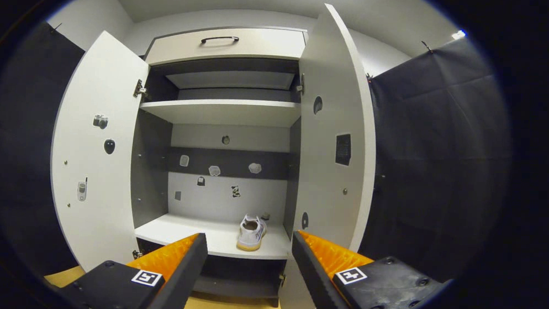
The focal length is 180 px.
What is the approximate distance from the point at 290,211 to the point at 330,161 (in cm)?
38.5

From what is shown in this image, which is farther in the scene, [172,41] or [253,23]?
[253,23]

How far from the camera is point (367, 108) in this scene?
0.559 feet

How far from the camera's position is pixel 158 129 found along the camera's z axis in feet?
1.792

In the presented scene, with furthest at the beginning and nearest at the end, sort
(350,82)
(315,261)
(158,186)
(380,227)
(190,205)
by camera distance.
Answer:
(380,227) → (190,205) → (158,186) → (350,82) → (315,261)

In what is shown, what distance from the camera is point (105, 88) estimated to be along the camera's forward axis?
0.759 feet

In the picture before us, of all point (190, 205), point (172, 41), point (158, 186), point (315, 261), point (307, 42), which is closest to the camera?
point (315, 261)

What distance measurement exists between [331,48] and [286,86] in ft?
1.497

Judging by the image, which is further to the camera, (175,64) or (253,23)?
(253,23)

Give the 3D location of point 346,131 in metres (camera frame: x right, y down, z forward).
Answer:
(0.090, -0.031, 0.208)

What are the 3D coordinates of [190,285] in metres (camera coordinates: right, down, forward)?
(-0.049, 0.096, 0.074)

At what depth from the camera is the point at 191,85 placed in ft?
2.109

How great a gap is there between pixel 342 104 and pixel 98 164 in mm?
486

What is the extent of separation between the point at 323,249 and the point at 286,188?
1.971ft

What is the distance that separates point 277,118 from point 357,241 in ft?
1.587

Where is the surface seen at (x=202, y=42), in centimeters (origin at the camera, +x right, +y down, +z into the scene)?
(-20.3, -39.1, 40.8)

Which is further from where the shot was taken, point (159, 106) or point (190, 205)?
point (190, 205)

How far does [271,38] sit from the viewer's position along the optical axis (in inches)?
17.44

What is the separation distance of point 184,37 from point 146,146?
437 mm

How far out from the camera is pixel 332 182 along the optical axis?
236mm

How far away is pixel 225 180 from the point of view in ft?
2.257

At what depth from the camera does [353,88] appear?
0.609ft

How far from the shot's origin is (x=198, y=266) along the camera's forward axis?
0.323 ft
